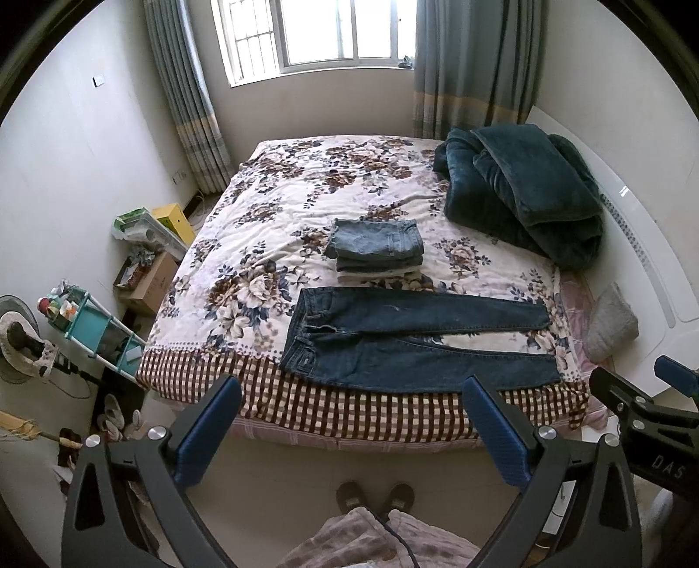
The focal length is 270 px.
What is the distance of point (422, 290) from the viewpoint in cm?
89.6

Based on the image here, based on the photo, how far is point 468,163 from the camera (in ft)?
3.407

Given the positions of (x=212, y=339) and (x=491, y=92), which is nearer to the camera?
(x=212, y=339)

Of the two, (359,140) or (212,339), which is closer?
(212,339)

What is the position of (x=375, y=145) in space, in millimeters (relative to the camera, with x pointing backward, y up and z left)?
(-1508, 959, -153)

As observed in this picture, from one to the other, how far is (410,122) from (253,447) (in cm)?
224.8

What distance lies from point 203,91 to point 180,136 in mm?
478

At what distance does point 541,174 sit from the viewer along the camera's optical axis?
0.819m

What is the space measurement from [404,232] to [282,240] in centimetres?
49.8

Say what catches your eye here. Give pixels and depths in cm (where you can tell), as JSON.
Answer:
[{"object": "grey pillow", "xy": [611, 323]}, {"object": "bed", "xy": [280, 244], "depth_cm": 104.5}, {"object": "rolled dark green blanket", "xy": [519, 192], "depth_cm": 85.3}, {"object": "white headboard", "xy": [646, 261]}, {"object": "teal shelf", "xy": [96, 331]}]

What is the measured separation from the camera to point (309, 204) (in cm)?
120.2

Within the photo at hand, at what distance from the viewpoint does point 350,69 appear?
4.400 feet

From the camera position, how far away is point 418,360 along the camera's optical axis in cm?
75.5

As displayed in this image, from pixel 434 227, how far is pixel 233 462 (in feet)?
4.596

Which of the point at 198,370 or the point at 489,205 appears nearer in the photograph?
the point at 198,370

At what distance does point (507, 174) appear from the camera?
908 millimetres

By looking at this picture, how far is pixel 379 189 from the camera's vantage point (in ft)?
4.070

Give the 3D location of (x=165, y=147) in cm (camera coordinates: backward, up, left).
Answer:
(-156.1, 123.1, 154.2)
